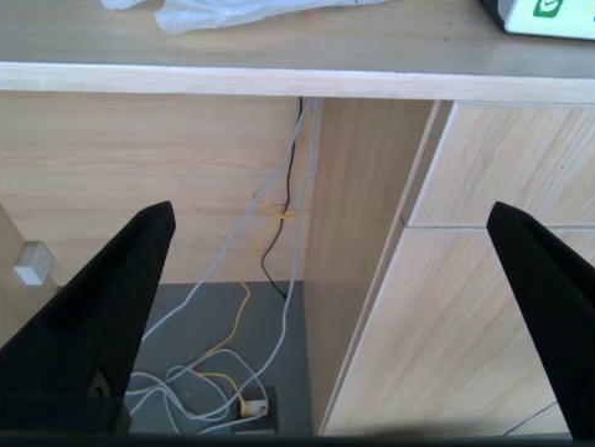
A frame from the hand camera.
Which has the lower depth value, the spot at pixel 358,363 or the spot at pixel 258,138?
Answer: the spot at pixel 358,363
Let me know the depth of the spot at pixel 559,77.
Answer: 27.9cm
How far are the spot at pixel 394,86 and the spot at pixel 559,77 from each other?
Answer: 11.6cm
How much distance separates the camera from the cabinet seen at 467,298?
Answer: 49.4cm
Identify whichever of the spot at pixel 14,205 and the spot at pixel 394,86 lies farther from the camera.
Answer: the spot at pixel 14,205
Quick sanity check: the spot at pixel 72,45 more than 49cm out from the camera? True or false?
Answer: false
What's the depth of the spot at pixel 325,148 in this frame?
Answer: 77.4cm
